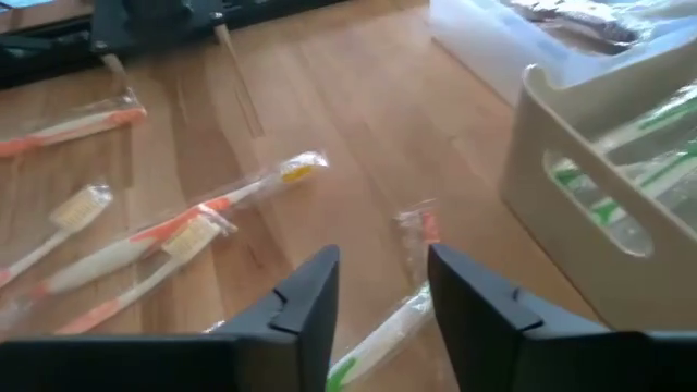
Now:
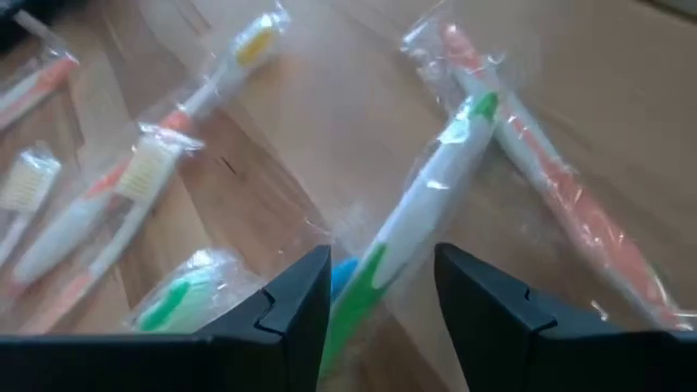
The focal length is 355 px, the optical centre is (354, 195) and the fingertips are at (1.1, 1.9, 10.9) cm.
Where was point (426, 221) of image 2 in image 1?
[385, 352]
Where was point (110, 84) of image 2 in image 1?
[168, 141]
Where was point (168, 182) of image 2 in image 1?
[201, 251]
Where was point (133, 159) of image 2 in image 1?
[183, 226]
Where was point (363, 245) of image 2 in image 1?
[338, 352]
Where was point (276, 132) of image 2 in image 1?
[293, 238]
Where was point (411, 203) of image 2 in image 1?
[377, 337]
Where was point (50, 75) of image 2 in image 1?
[120, 117]
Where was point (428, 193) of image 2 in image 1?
[390, 334]
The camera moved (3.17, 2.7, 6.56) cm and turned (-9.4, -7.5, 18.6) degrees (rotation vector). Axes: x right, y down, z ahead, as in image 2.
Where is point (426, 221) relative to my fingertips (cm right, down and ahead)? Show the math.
Match in image 1: (385, 352)
Lens distortion: small
With the camera's turn undone = (385, 352) rotated by (9.4, 7.5, -18.6) degrees = (467, 266)
Parallax in y = 266 - 221 = 45 px
Pixels from centre = 266 - 195 = 71 px
Depth = (focal length × move down - pixels from centre × move ahead) / parallax = (355 × 2.7 - 71 × 6.56) / 45 = (958.5 - 465.76) / 45 = 492.74 / 45 = 10.9 cm
Right of the camera = (x - centre x) × depth / focal length = (426 - 354) × 10.9 / 355 = 2.2 cm
Down from the camera = (y - centre y) × depth / focal length = (221 - 195) × 10.9 / 355 = 0.8 cm
From the fingertips = (right, down, depth) - fingertips = (2.2, 0.8, 10.9) - (1.1, 1.9, 10.9) = (1.1, -1.1, 0.0) cm
Between the fingers? yes
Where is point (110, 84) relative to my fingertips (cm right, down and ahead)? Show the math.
Match in image 1: (168, 141)
Lens distortion: small
With the camera's turn undone = (168, 141) rotated by (9.4, 7.5, -18.6) degrees = (203, 139)
Parallax in x = 203 - 110 = 93 px
Pixels from centre = 203 - 354 = -151 px
Depth = (focal length × move right - pixels from centre × move ahead) / parallax = (355 × 3.17 - (-151) × 6.56) / 93 = (1125.35 - (-990.56)) / 93 = 2115.91 / 93 = 22.8 cm
Right of the camera ≈ -15.9 cm
Down from the camera ≈ -7.2 cm
From the fingertips = (right, down, depth) - fingertips = (-15.9, -7.2, 22.8) - (1.1, 1.9, 10.9) = (-17.0, -9.1, 11.9) cm
Between the fingers? no
